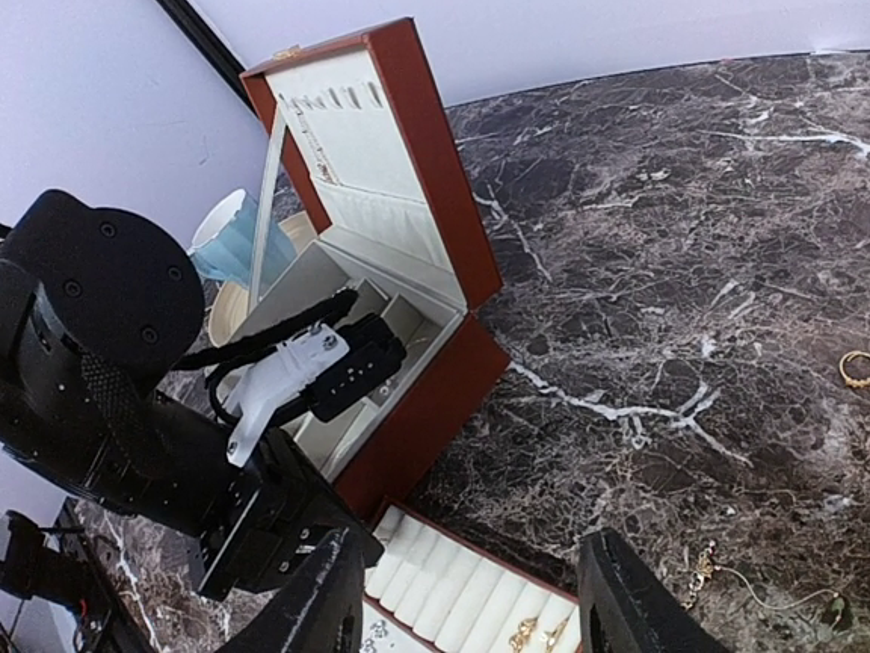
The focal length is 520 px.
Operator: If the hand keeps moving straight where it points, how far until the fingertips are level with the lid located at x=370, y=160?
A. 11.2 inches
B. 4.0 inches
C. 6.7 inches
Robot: A
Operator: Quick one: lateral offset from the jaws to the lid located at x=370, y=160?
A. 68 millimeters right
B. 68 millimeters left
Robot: B
